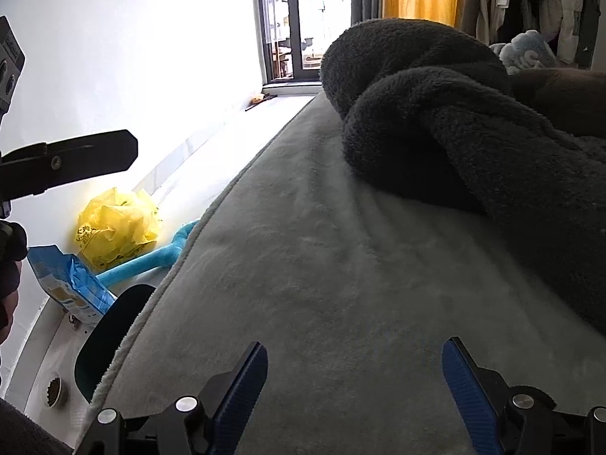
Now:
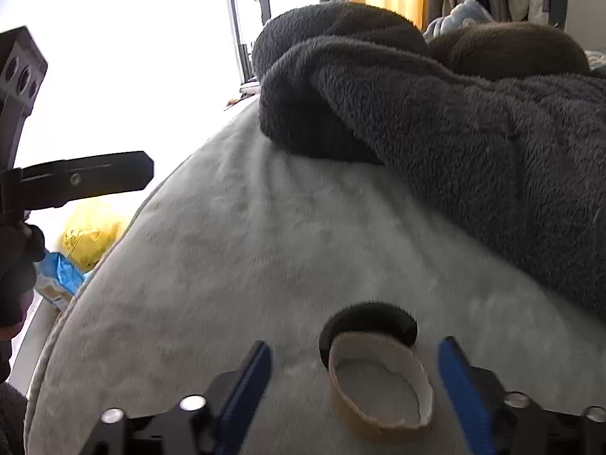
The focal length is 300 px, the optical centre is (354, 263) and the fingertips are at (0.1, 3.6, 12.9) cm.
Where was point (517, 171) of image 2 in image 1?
out of view
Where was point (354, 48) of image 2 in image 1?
[481, 93]
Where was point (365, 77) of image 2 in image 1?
[494, 130]
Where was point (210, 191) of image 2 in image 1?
[294, 228]
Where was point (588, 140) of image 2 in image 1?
out of view
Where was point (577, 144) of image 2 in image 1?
out of view
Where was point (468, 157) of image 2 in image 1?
[584, 236]
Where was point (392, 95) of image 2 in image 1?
[522, 157]
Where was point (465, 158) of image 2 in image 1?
[582, 236]
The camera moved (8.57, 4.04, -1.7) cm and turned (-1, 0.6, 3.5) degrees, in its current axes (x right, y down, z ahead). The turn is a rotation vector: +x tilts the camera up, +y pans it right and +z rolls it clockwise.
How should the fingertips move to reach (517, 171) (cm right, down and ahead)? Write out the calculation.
Same point in image 1: out of view, so can't triangulate
Estimated depth ≈ 18.0 cm
Right of the camera ≈ 11.4 cm
Down from the camera ≈ -6.5 cm
From the fingertips = (right, down, depth) − fingertips = (11.4, -6.5, 18.0) − (0.1, 3.6, 12.9) = (11.3, -10.1, 5.1) cm
Between the fingers? no
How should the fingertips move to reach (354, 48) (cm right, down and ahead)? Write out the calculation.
Same point in image 1: (481, 93)
Lens distortion: too large to triangulate
Estimated depth ≈ 20.2 cm
Right of the camera ≈ 0.0 cm
Down from the camera ≈ -17.9 cm
From the fingertips = (right, down, depth) − fingertips = (0.0, -17.9, 20.2) − (0.1, 3.6, 12.9) = (-0.1, -21.5, 7.3) cm
Between the fingers? no
